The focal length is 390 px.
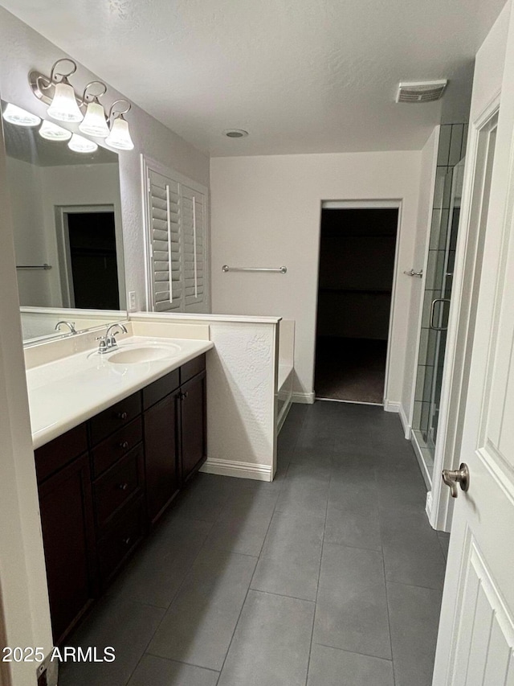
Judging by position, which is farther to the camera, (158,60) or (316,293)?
(316,293)

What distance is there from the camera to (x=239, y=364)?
2.39 meters

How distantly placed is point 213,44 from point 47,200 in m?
1.05

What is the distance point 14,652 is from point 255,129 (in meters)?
3.06

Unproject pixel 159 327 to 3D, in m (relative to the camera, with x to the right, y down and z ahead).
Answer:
(-0.62, -0.10, 2.47)

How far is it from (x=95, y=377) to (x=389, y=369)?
2808 mm

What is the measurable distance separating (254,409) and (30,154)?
1766mm

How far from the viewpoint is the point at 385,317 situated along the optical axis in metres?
6.53

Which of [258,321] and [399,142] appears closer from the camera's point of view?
[258,321]

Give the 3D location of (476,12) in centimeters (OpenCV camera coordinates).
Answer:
(86, -130, 151)

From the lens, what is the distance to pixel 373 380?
4.56 meters

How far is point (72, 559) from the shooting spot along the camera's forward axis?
1308mm

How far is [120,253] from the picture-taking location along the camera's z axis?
93.2 inches

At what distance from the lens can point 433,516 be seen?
2.05 meters

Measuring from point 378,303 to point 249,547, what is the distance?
535 cm

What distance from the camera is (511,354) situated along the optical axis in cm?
71

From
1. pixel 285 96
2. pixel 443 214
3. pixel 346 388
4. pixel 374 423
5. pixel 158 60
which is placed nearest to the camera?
pixel 158 60

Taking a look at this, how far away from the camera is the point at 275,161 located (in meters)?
3.50

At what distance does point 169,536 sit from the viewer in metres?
1.95

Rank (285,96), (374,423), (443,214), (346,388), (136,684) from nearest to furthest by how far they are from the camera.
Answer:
(136,684) < (285,96) < (443,214) < (374,423) < (346,388)

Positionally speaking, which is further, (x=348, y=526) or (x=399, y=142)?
(x=399, y=142)

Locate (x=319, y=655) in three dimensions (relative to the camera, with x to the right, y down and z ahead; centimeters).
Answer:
(22, 110, 137)

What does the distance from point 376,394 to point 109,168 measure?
3223 mm
